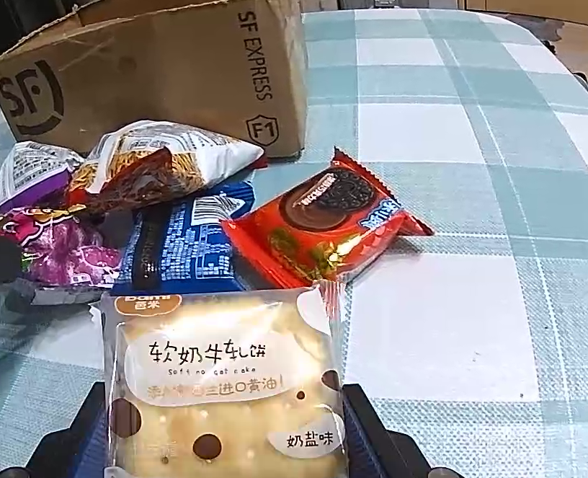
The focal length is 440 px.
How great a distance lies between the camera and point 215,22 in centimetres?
19.9

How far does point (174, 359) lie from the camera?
104 millimetres

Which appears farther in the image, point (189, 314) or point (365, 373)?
point (365, 373)

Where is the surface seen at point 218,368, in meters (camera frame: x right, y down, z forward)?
(-0.018, 0.032, 0.105)

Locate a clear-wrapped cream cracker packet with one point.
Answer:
(220, 398)

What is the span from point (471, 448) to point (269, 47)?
0.640 ft

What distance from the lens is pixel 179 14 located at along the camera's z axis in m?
0.20

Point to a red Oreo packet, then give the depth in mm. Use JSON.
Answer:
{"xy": [329, 226], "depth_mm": 172}

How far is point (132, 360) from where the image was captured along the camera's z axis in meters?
0.10

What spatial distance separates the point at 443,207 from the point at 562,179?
8.3 centimetres

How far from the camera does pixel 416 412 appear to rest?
14.1 centimetres

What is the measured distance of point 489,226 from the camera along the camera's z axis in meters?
0.20

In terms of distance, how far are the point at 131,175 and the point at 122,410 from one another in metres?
0.11

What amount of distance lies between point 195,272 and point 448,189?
137 mm

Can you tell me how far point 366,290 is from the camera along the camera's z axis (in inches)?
7.16

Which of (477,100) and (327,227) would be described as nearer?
(327,227)

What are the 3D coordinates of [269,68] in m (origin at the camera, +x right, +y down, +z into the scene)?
(-0.010, -0.087, 0.216)

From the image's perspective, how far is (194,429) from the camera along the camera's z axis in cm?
9.6

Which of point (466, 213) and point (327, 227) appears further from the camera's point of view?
point (466, 213)
